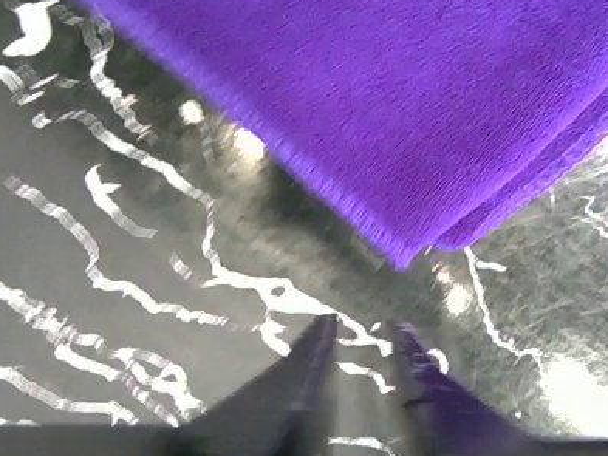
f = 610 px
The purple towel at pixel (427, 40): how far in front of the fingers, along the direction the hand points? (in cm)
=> To be level with the purple towel at pixel (427, 40), the gripper must still advance 6.4 cm.
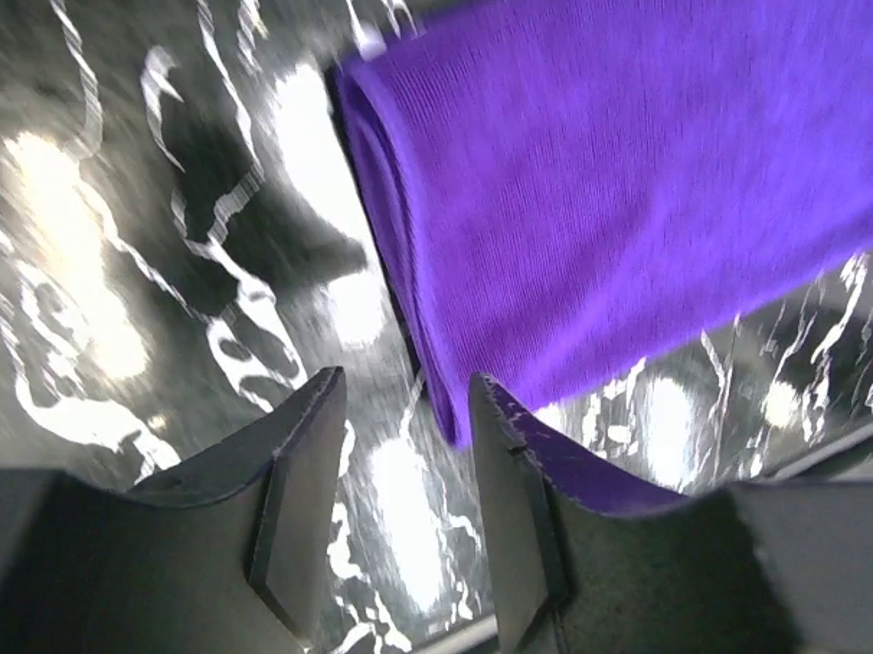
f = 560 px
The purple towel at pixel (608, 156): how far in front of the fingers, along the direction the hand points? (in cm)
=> To be level with the purple towel at pixel (608, 156), the gripper must still advance 7.6 cm.
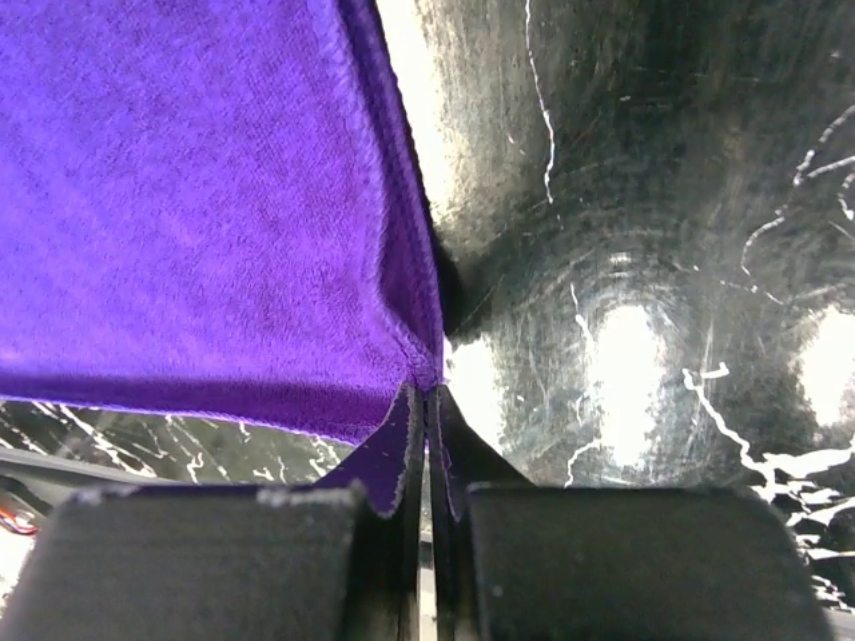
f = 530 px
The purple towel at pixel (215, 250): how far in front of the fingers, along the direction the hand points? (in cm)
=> To be level with the purple towel at pixel (215, 250), the gripper must still advance 2.7 cm.
